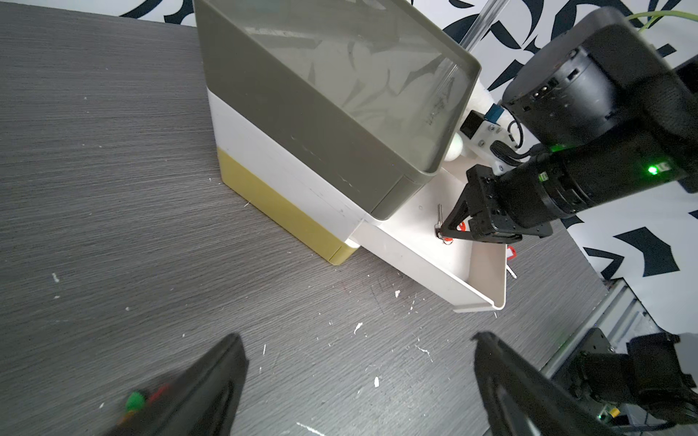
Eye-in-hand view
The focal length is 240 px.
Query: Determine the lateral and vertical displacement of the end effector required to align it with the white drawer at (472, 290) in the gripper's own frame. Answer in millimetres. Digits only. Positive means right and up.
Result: +118, -92
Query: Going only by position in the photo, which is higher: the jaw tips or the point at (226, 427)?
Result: the jaw tips
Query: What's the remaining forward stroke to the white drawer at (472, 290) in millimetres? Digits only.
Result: 124
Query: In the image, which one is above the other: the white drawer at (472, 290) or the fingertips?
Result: the white drawer at (472, 290)
